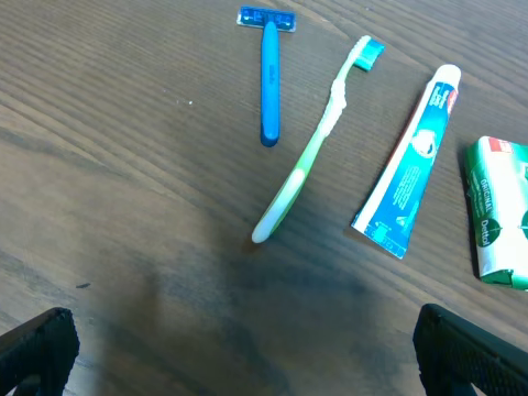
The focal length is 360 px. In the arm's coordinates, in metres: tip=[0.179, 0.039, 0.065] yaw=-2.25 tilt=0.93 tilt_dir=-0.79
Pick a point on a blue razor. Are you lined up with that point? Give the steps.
Blue razor: at (272, 20)
Going straight down, the gripper lands at: (207, 347)
Error right in the picture: about 0.034 m
Error up in the picture: about 0.217 m
Picture right, in the arm's axes = (cos(yaw), sin(yaw)) = (cos(-2.25), sin(-2.25)) = (-0.628, -0.778)
Picture up, in the arm's axes = (-sin(yaw), cos(yaw)) = (0.778, -0.628)
Move = error right * picture right + error up * picture up = 0.034 * (-0.628, -0.778) + 0.217 * (0.778, -0.628) = (0.147, -0.163) m
New position = tip + move = (0.179, 0.039) + (0.147, -0.163) = (0.326, -0.124) m
Distance to move = sqrt(0.147^2 + (-0.163)^2) = 0.219 m
Lined up (within 0.02 m)? 0.219 >= 0.02, so no
